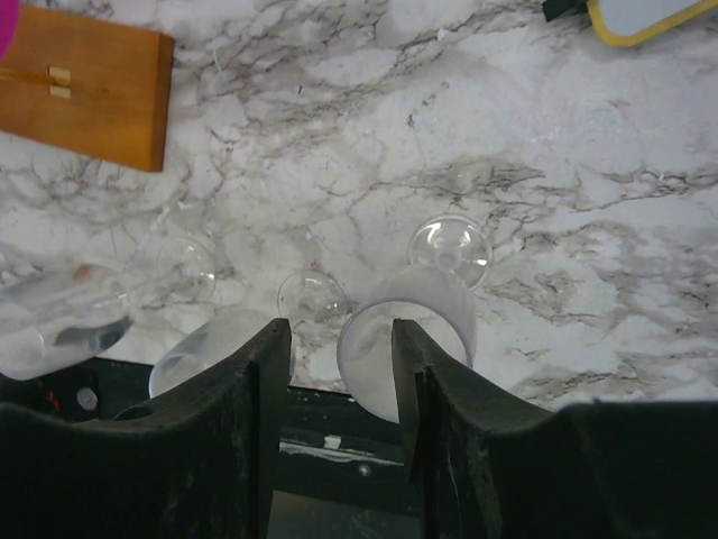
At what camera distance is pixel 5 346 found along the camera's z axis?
0.850 feet

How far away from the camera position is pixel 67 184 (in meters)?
0.456

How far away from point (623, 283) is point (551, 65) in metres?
0.171

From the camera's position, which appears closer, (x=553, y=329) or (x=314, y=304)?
(x=553, y=329)

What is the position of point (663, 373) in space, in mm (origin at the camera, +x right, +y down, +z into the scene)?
(237, 80, 343)

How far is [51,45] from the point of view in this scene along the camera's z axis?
1.310 feet

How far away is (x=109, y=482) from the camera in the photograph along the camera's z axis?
43 mm

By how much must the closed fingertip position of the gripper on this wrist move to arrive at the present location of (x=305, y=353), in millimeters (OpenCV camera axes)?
(-47, 60, 277)

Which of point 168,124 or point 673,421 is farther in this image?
point 168,124

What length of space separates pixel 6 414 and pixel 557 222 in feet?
1.168

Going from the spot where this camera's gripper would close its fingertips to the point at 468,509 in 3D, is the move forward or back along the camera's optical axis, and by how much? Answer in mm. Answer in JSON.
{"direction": "back", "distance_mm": 88}

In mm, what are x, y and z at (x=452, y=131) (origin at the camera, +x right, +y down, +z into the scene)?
(71, -109, 343)

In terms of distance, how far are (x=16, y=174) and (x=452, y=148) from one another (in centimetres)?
46.2

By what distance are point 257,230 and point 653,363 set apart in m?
0.350

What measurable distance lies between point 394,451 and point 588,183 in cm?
29.3

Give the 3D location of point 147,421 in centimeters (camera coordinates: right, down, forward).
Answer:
(-3.3, 2.3, 6.7)

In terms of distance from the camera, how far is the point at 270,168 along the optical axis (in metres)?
0.391

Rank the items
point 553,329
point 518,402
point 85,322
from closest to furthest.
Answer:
point 518,402 < point 85,322 < point 553,329

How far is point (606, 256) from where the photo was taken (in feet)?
1.097

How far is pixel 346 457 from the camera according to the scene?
0.440 metres

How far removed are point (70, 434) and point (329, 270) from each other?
0.362m

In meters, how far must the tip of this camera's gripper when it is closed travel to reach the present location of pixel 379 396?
0.044

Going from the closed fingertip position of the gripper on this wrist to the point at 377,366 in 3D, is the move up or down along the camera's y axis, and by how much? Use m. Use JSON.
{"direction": "down", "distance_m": 0.019}

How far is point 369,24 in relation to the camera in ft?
1.119

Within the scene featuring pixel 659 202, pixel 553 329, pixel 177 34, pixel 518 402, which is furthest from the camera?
pixel 177 34

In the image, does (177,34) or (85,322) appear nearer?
(85,322)

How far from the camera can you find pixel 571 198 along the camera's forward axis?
0.331m
